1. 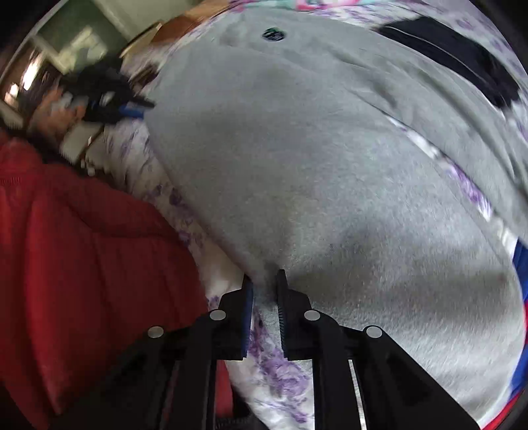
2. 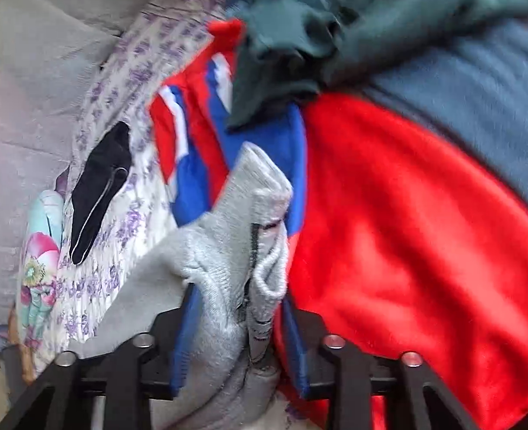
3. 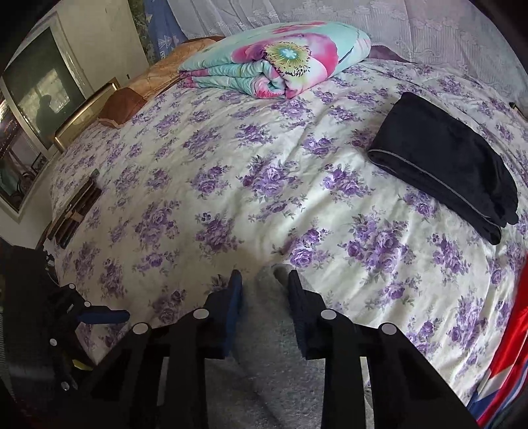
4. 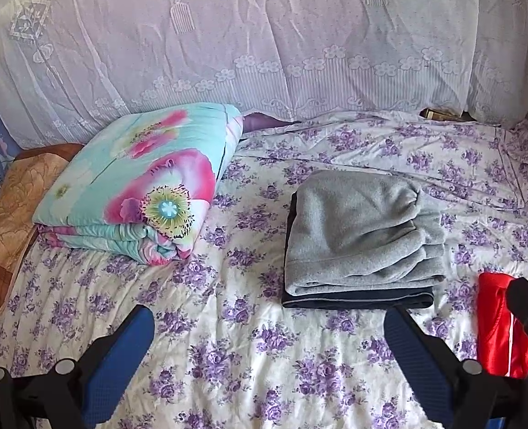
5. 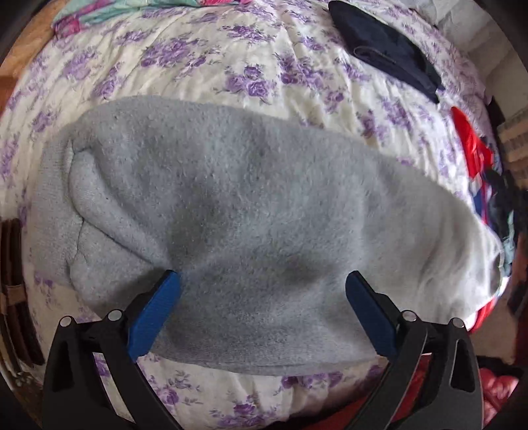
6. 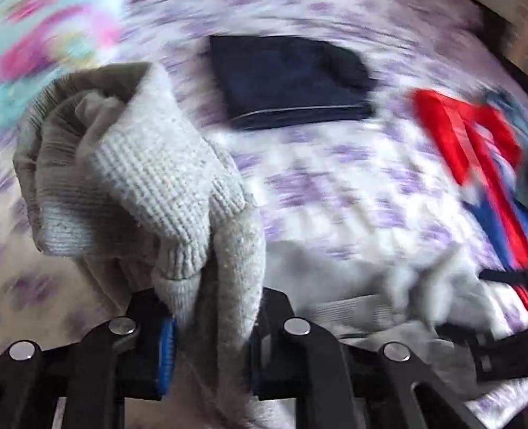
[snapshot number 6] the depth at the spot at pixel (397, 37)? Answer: 0.675 meters
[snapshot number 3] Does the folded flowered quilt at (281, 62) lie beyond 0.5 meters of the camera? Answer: no
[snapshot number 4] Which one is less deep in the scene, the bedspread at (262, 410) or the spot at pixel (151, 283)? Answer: the bedspread at (262, 410)
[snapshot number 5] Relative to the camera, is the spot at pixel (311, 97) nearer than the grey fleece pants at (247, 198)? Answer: no
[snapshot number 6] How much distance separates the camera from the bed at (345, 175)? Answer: 0.391 meters
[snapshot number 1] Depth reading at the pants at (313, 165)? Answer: 0.124 meters
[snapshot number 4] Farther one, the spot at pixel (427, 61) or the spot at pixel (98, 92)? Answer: the spot at pixel (98, 92)
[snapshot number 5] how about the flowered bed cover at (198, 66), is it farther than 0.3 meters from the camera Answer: no
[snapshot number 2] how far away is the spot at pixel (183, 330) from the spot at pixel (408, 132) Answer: 0.140 meters
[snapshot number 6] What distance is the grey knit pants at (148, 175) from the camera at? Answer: 0.070 meters
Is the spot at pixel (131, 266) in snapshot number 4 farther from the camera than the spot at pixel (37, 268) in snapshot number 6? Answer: yes
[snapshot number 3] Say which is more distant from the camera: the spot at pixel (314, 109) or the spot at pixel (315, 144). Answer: the spot at pixel (314, 109)
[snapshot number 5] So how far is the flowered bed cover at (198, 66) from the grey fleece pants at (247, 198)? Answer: 0.152 meters
